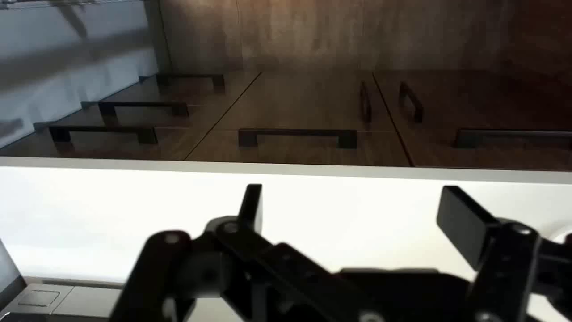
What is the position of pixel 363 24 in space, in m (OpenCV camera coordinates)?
(0.269, -0.492, 1.169)

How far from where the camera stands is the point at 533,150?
0.552 meters

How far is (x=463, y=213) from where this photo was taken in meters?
0.139

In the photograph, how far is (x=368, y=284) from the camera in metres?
0.090

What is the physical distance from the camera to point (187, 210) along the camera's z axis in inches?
21.69

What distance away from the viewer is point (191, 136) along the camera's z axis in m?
0.667

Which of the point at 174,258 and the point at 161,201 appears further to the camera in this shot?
the point at 161,201

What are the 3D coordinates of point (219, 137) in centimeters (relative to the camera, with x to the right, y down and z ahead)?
(-13.7, -4.9, 65.3)

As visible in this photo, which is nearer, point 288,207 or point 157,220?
point 288,207

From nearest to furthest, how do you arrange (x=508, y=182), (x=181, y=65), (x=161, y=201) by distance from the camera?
(x=508, y=182), (x=161, y=201), (x=181, y=65)

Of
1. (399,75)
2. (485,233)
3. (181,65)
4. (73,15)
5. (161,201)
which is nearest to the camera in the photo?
(485,233)

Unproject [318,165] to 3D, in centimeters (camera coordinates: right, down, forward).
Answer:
(4.8, 0.5, 52.3)

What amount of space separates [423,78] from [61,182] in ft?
3.228

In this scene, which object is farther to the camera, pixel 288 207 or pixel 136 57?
pixel 136 57

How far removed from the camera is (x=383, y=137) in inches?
24.74

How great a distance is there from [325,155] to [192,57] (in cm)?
93.6

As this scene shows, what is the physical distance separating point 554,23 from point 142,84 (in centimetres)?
119.0

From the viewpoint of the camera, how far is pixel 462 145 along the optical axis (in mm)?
563

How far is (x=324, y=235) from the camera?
53.9cm

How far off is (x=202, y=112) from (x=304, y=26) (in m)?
0.606

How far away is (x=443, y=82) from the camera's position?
3.260 feet

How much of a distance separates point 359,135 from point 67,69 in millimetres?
727

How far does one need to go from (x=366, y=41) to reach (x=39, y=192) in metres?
1.070
